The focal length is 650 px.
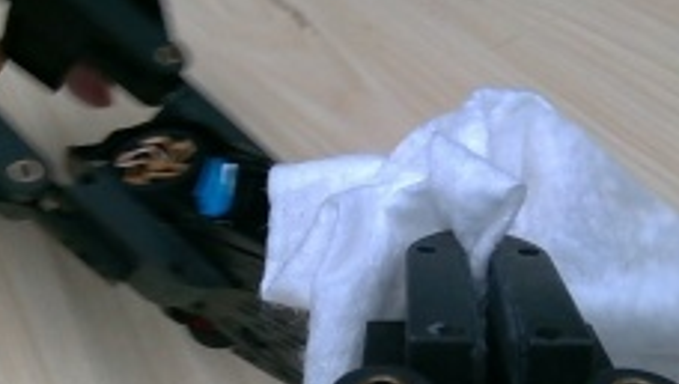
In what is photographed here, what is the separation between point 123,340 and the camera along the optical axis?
0.197 metres

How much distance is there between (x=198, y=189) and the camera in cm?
15.4

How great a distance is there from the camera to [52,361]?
0.194 metres

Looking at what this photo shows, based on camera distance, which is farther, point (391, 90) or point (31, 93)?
point (31, 93)

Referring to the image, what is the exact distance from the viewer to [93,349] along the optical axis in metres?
0.196

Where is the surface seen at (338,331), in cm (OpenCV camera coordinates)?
(0.0, 2.1, 9.5)

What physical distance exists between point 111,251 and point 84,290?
71 millimetres

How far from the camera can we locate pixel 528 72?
27.8 centimetres

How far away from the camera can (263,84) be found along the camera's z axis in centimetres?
28.9

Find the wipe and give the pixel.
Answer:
(522, 221)

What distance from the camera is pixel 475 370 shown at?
6.9 centimetres

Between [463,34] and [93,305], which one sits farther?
[463,34]

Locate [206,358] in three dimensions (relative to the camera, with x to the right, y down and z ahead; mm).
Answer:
(-38, 48, 189)

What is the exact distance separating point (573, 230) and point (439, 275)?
0.036 meters

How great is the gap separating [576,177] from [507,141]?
0.045ft

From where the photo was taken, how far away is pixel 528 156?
11.4 centimetres

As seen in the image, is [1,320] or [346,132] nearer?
[1,320]

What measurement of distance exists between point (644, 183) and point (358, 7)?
0.561ft
